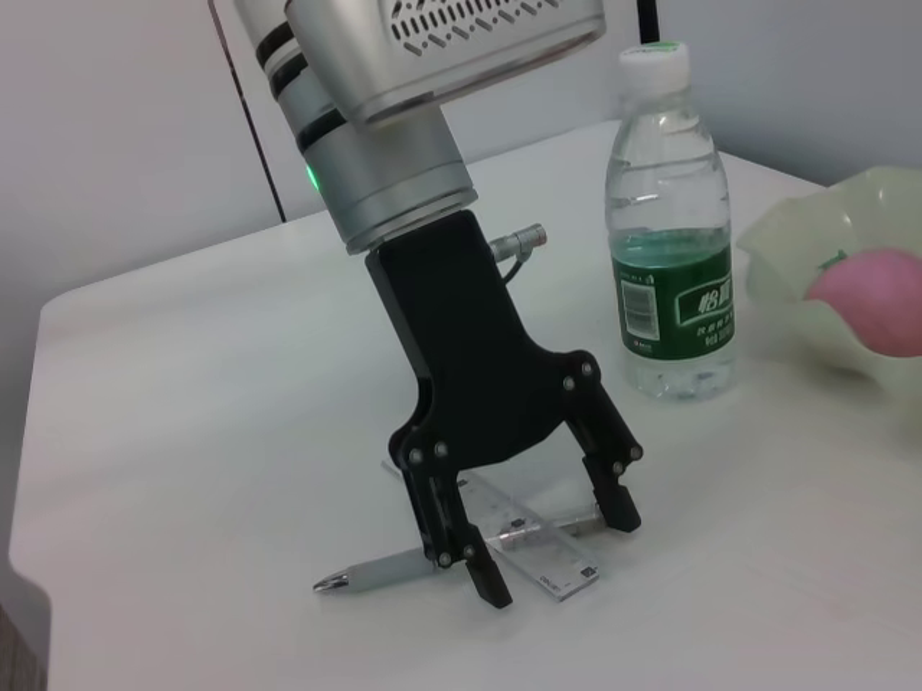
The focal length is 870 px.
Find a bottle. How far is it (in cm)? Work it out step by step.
Position in the image: (666, 216)
Opposite edges: (656, 42), (680, 398)
Size in pixels = sqrt((680 - 656)^2 + (398 - 42)^2) = 357 px
True size: about 17.8 cm
Depth = focal length * true size / size in pixels = 870 * 17.8 / 357 = 43.4 cm
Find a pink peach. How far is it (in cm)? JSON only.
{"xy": [872, 295], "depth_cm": 42.1}
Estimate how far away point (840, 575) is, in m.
0.343
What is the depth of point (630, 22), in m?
0.887
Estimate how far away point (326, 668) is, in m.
0.352
